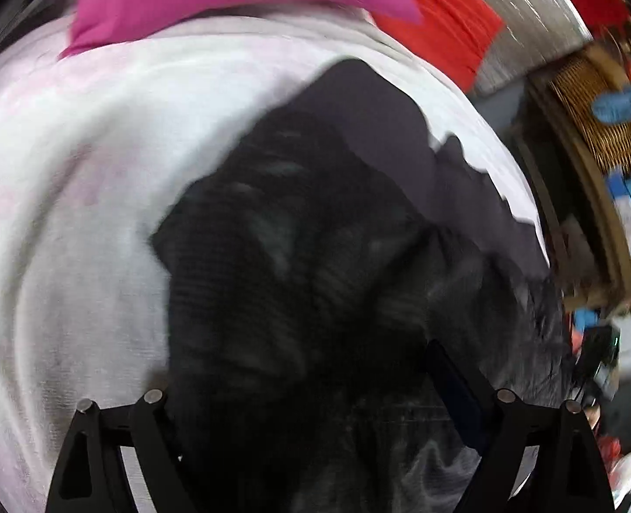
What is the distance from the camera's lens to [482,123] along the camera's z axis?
0.469m

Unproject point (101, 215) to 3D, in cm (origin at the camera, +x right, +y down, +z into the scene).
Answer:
(-10.0, -2.0, 9.4)

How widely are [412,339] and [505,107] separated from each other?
1.160 m

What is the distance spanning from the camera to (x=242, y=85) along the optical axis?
0.522 ft

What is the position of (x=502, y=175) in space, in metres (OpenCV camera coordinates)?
(0.348, -0.157, 0.398)

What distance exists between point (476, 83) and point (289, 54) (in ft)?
2.780

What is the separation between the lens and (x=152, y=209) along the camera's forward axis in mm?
109

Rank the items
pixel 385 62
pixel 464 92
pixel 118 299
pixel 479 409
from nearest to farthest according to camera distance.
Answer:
pixel 479 409
pixel 118 299
pixel 385 62
pixel 464 92

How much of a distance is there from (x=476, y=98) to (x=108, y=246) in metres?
1.145

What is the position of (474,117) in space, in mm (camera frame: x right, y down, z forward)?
(329, -299, 435)

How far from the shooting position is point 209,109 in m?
0.141

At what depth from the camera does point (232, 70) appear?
15.8cm

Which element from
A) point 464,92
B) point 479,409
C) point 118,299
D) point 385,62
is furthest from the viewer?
point 464,92

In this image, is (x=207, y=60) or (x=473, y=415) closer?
(x=473, y=415)

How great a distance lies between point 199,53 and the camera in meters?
0.145

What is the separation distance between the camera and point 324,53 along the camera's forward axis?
21.8 centimetres

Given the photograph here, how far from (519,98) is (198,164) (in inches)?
45.98

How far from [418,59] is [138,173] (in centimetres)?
48.5

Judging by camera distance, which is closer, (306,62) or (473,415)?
(473,415)

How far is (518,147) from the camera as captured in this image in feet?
2.620

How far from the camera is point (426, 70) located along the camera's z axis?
1.187ft

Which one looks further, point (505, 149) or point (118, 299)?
point (505, 149)
